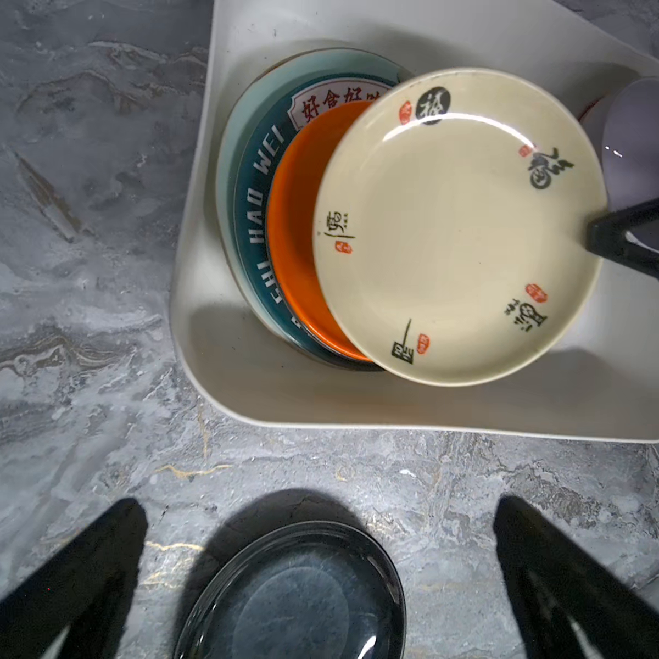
Input: On which side of the orange plate at 300,172 does the gripper appear in the picture, right or left?
Output: right
Input: Against the orange plate at 300,172, is the cream plate at 461,197 positioned right or left in this shot?
Output: right
